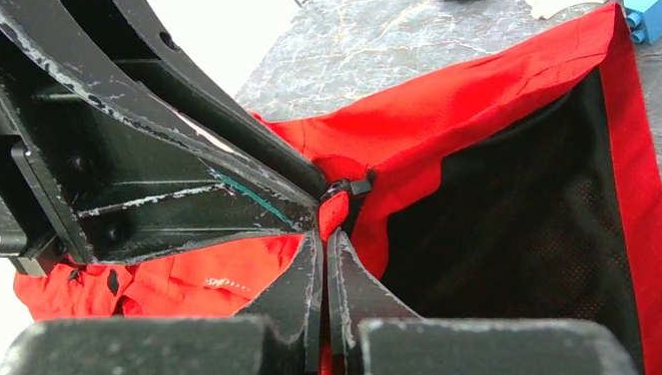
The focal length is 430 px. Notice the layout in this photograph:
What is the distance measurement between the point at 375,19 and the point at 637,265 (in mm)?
447

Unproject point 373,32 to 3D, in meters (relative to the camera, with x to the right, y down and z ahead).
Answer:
(0.055, -0.201, 0.564)

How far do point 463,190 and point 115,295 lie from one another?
462mm

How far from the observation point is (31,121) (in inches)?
4.84

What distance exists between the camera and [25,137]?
0.405 ft

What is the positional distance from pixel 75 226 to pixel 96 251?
1.2 centimetres

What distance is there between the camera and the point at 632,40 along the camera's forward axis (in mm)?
312

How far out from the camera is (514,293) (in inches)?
10.86

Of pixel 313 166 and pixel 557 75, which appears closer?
pixel 313 166

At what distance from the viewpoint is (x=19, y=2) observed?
0.109 metres

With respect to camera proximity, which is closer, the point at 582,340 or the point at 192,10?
the point at 582,340

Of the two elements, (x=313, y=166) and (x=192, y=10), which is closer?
(x=313, y=166)

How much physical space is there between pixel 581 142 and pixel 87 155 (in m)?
0.294

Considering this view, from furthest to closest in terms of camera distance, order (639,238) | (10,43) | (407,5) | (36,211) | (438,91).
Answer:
(407,5) > (438,91) > (639,238) > (36,211) > (10,43)

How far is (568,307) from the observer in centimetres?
25.2

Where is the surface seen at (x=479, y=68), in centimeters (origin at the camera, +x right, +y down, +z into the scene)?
(11.1, -8.9, 32.3)

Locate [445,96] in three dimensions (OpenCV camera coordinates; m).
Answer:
(0.089, -0.071, 0.337)

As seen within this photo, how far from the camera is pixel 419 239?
337 mm

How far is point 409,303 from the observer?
1.043 ft

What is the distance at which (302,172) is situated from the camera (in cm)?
16.9

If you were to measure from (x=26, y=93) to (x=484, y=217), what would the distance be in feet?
0.924

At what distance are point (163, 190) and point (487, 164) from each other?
0.257 metres

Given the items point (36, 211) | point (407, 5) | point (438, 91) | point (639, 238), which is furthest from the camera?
point (407, 5)
